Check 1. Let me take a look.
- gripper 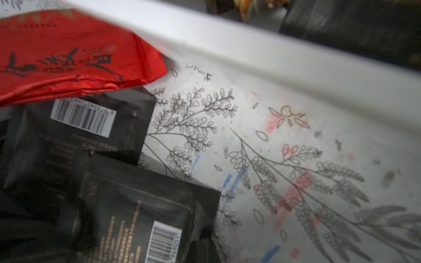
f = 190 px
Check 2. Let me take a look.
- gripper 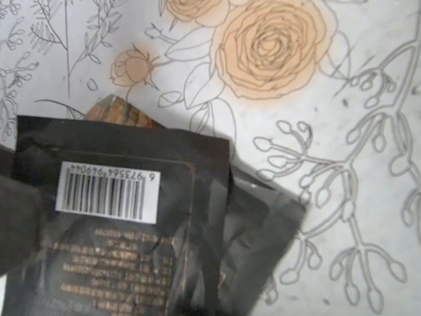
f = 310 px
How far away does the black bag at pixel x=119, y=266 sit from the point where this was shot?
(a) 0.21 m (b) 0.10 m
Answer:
(b) 0.10 m
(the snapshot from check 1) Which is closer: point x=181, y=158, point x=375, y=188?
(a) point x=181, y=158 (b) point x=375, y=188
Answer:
(b) point x=375, y=188
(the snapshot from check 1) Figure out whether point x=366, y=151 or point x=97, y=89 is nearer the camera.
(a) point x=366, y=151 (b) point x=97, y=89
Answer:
(a) point x=366, y=151
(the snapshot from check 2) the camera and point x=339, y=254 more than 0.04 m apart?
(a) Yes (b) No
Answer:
(a) Yes
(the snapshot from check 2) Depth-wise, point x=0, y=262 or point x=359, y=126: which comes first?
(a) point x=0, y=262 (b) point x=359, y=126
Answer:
(a) point x=0, y=262
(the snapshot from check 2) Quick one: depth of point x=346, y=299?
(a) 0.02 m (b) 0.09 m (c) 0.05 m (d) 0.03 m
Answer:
(b) 0.09 m
